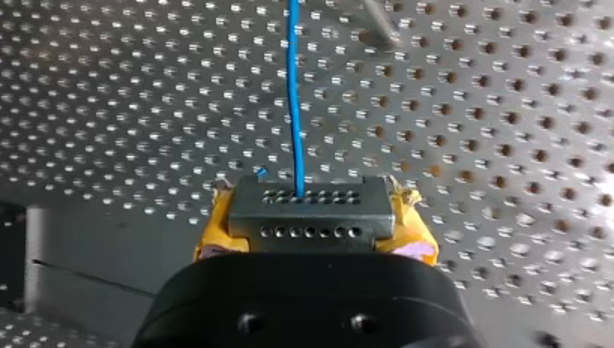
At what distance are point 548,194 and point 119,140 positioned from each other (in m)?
0.31

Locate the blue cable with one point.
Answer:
[294,90]

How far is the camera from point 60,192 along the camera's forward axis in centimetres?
38.6

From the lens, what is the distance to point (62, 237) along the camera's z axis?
390 millimetres

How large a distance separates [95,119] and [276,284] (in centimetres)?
33.7

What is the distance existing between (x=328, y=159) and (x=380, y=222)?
200 millimetres

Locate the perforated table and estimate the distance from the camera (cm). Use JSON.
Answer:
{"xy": [518, 107], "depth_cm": 27.5}

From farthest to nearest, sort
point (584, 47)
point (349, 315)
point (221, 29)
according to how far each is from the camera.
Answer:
1. point (221, 29)
2. point (584, 47)
3. point (349, 315)

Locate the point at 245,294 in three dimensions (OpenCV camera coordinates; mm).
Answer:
(-11, 21, 79)

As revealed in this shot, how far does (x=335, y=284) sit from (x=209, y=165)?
27.4 centimetres

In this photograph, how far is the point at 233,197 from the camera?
12.6 cm

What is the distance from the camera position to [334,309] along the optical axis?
75 millimetres

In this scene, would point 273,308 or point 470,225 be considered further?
point 470,225

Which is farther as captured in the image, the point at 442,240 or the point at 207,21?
the point at 207,21

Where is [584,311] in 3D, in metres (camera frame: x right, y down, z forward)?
(0.171, 0.084, 0.275)

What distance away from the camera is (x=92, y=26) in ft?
1.18

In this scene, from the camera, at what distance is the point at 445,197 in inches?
11.54

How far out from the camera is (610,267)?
269 mm

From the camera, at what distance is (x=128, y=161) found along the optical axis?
36.2 centimetres

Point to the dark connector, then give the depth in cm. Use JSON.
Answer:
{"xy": [310, 209], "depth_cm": 11.7}
